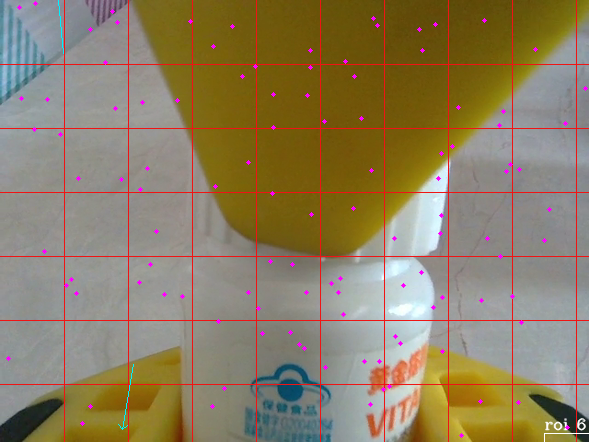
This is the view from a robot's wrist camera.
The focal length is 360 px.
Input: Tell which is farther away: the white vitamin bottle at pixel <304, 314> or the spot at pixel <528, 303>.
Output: The spot at pixel <528, 303>.
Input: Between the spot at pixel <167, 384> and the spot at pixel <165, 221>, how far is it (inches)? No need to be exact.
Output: 9 inches.
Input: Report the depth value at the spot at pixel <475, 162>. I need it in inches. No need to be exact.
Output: 12 inches.
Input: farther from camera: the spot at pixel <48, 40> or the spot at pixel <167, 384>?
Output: The spot at pixel <48, 40>.
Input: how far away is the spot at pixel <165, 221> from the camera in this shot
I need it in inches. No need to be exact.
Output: 11 inches.
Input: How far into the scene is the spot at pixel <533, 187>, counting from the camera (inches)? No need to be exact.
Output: 11 inches.
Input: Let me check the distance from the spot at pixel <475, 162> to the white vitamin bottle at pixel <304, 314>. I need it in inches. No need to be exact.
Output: 12 inches.
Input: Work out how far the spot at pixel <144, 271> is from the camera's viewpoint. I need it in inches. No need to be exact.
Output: 10 inches.
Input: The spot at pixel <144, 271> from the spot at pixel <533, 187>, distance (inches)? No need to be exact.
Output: 12 inches.
